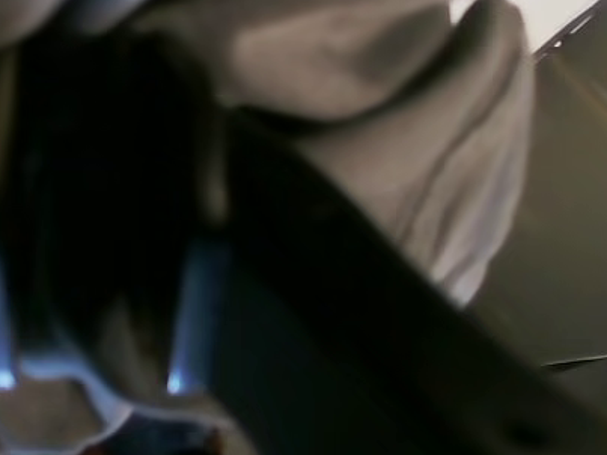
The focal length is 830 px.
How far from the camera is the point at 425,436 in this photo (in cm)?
6.3

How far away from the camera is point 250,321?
0.271ft

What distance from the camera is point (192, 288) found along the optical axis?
87mm

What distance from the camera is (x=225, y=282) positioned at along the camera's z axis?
0.09 metres

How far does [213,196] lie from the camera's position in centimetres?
8.3

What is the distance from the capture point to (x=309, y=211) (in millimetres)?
82

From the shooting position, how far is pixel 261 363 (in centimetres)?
8.3

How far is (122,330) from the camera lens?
9.5 cm

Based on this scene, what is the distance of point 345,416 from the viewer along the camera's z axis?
7.1 cm
